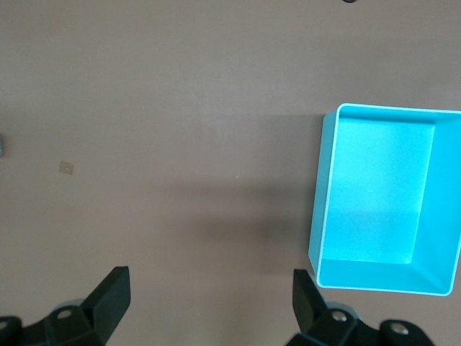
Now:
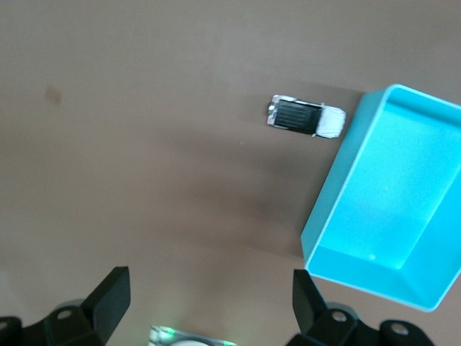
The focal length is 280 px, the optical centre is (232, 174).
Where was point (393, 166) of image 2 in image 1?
[373, 170]
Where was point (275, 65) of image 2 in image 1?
[251, 106]
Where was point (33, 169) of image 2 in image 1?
[54, 238]
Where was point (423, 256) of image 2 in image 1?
[423, 245]
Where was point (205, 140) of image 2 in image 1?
[204, 181]
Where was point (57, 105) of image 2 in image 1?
[70, 176]
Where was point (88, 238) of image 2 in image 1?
hidden
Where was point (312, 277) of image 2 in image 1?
[329, 289]
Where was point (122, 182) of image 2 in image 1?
[136, 234]
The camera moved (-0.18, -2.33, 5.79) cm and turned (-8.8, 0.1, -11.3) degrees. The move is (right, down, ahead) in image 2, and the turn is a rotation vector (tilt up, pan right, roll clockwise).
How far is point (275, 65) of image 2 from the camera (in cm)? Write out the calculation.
In image 1: (251, 106)
Lens distortion: small
With the camera's turn undone = (251, 106) rotated by (8.8, -0.1, 11.3) degrees = (269, 64)
Parallax in x = 269 - 275 = -6 px, too small to triangulate
Estimated depth ~ 46.8 cm
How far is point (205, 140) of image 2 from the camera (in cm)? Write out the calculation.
In image 1: (204, 181)
Lens distortion: small
With the camera's turn undone = (204, 181) rotated by (8.8, -0.1, 11.3) degrees = (207, 132)
Parallax in y = 132 - 140 = -8 px, too small to triangulate
Estimated depth ~ 50.9 cm
